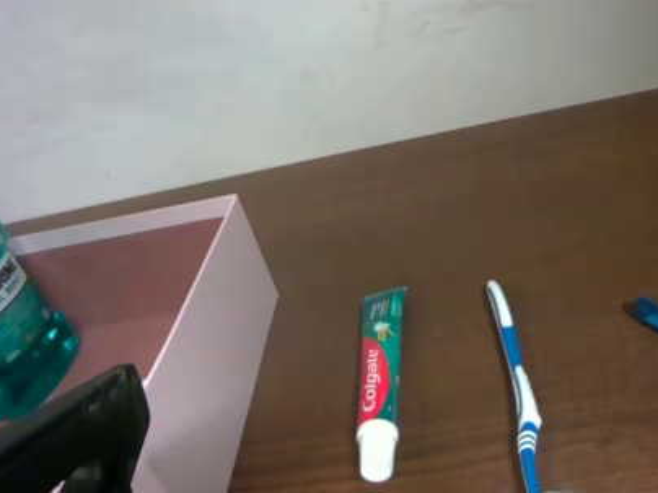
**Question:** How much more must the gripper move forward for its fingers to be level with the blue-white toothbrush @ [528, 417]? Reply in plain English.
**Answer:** Projected onto the approach axis, the distance from the fingertips to the blue-white toothbrush @ [528, 417] comes to 0.121m.

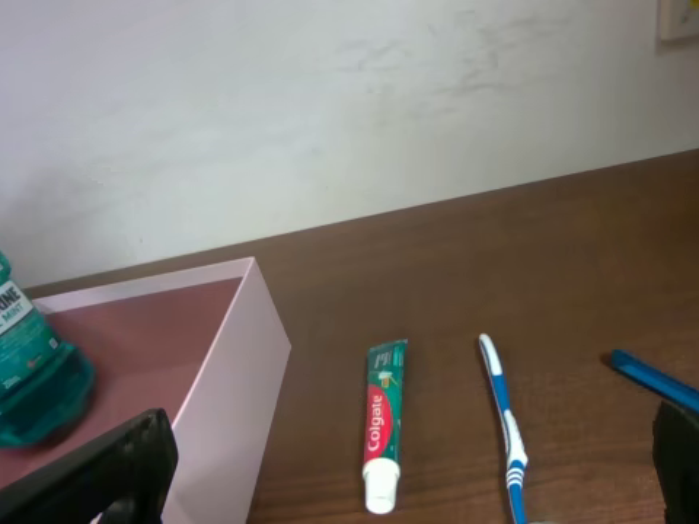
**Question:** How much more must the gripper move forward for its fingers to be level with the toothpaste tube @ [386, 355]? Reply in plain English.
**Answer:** Projected onto the approach axis, the distance from the fingertips to the toothpaste tube @ [386, 355] comes to 0.224m.

